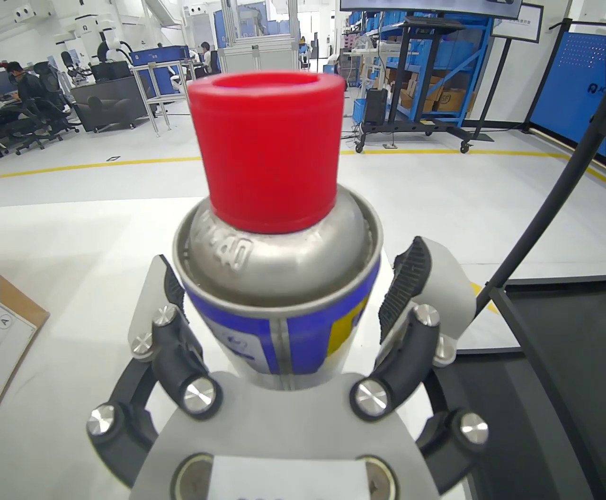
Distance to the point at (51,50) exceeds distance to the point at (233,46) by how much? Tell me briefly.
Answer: Roughly 0.63 metres.
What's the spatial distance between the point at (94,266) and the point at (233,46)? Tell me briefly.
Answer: Around 3.27 metres, point to point.
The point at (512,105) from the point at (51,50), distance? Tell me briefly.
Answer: Roughly 6.47 metres in a straight line.
